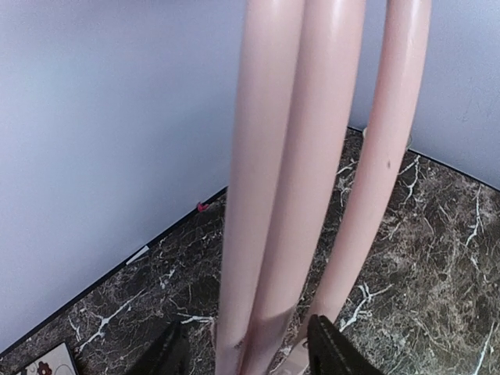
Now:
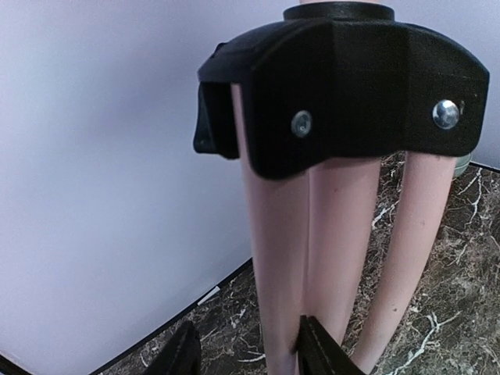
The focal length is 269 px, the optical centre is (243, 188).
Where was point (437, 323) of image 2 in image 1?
[369, 294]
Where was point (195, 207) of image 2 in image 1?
[129, 160]
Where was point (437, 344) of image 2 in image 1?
[370, 314]
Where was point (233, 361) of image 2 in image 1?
[162, 323]
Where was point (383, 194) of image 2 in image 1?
hidden
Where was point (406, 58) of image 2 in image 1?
moved
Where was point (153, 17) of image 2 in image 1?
out of view
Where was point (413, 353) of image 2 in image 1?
[346, 321]
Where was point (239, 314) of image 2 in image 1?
[168, 274]
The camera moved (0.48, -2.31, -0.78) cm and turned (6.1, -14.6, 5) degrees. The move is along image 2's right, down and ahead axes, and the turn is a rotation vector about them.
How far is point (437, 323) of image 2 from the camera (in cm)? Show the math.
Match in image 1: (369, 294)
Lens distortion: too large to triangulate
Depth ~ 28.6 cm
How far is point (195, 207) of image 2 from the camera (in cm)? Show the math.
Match in image 1: (129, 160)
Lens distortion: too large to triangulate
Depth ~ 50.5 cm
